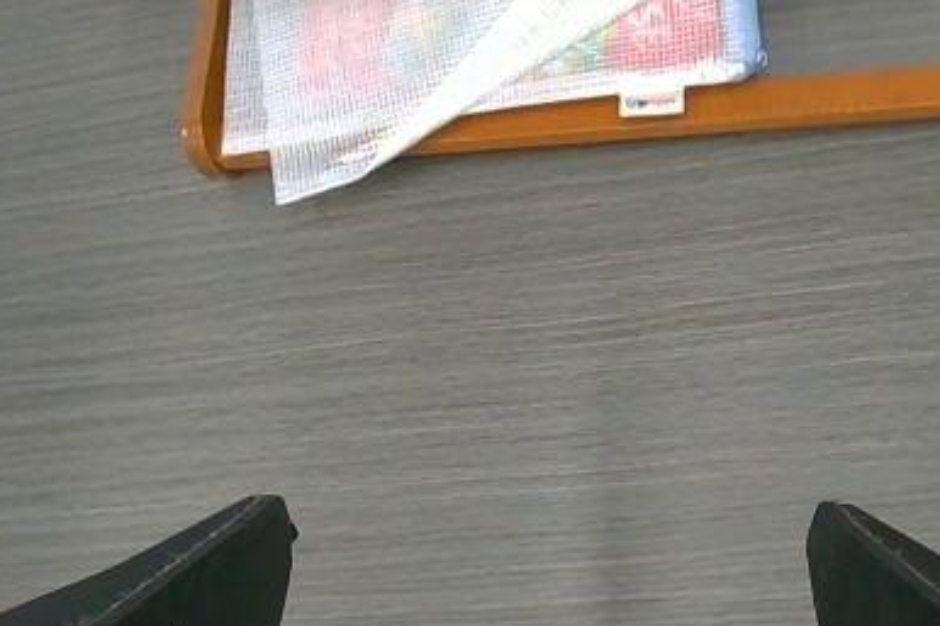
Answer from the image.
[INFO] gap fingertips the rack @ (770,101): 291mm
